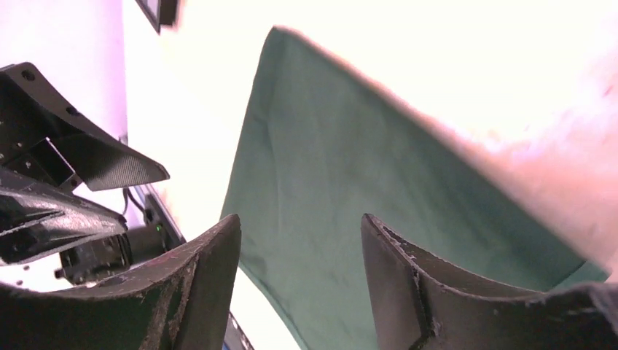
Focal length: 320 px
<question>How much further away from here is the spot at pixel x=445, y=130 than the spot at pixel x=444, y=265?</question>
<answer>3.0 inches</answer>
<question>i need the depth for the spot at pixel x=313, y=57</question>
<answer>8.9 inches</answer>
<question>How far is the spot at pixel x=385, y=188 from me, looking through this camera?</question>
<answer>7.8 inches</answer>
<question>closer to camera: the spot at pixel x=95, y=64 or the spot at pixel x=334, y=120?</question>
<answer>the spot at pixel x=334, y=120</answer>
